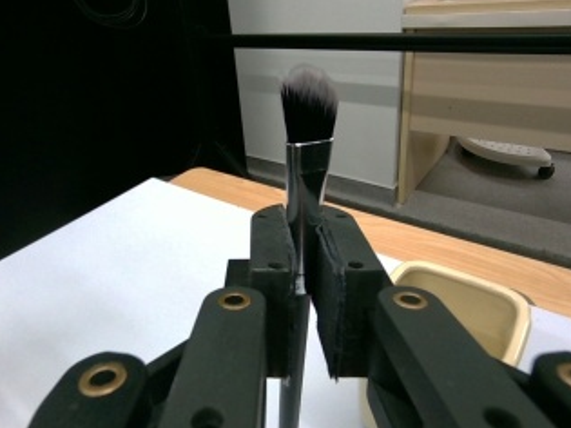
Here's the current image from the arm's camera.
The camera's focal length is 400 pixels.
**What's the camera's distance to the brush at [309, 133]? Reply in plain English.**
The camera is separated from the brush at [309, 133] by 0.09 m.

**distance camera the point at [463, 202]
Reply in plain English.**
Measured from the camera, the point at [463, 202] is 1.62 m away.

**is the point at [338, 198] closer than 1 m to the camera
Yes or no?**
No

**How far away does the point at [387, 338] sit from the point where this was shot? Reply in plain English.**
The point at [387, 338] appears at a camera distance of 0.07 m.

